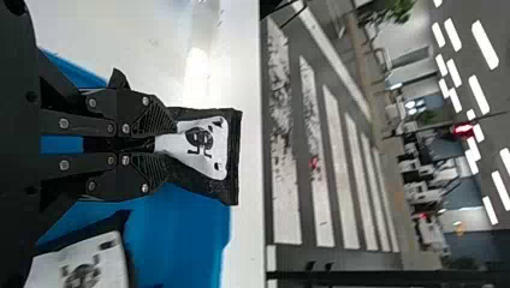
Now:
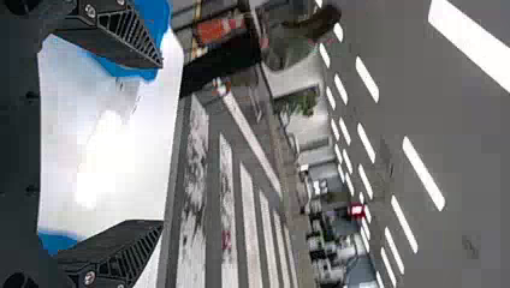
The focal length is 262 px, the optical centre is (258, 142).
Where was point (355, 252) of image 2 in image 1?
[457, 174]
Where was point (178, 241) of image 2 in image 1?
[271, 162]
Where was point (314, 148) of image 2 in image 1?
[409, 62]
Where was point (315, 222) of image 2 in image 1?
[410, 145]
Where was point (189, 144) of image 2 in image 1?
[270, 70]
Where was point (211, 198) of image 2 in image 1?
[297, 121]
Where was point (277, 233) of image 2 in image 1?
[366, 155]
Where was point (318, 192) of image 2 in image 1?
[413, 113]
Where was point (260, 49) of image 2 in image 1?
out of view
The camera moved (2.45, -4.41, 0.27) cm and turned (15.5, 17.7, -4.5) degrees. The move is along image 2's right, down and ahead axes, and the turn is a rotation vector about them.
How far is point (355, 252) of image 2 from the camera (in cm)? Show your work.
In image 1: (457, 174)
Lens distortion: small
Corrected for the turn = (457, 174) rotated by (-15.5, -17.7, 4.5) degrees = (355, 251)
Parallax in y = 251 − 252 = -1 px, too small to triangulate
Estimated depth ≈ 716.0 cm
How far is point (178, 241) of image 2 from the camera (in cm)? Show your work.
In image 1: (271, 162)
Lens distortion: small
Corrected for the turn = (271, 162) rotated by (-15.5, -17.7, 4.5) degrees = (181, 237)
Parallax in y = 237 − 241 = -4 px, too small to triangulate
Estimated depth ≈ 187.1 cm
